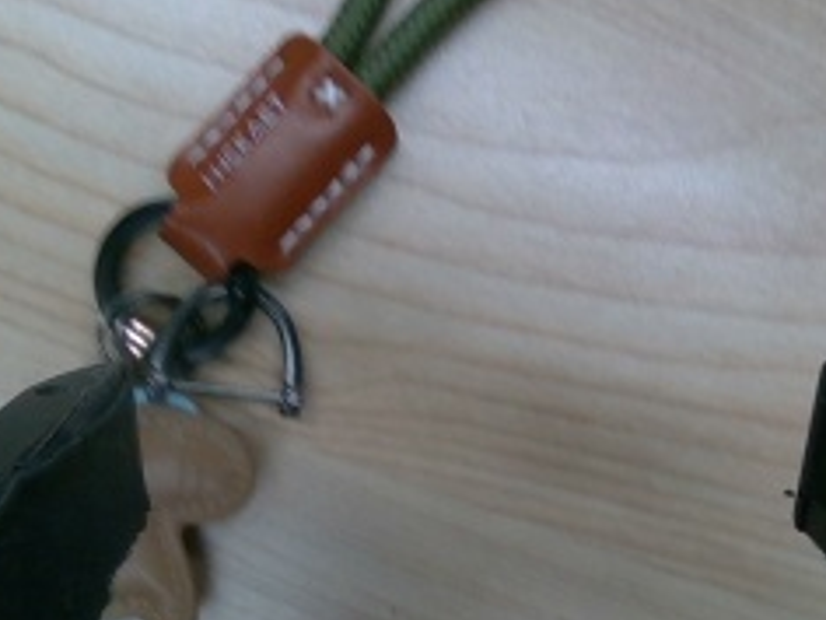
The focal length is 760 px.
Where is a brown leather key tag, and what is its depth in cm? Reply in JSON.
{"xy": [278, 162], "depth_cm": 11.9}
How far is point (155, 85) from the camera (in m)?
0.128
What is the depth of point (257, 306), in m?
0.130
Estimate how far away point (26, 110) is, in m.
0.128
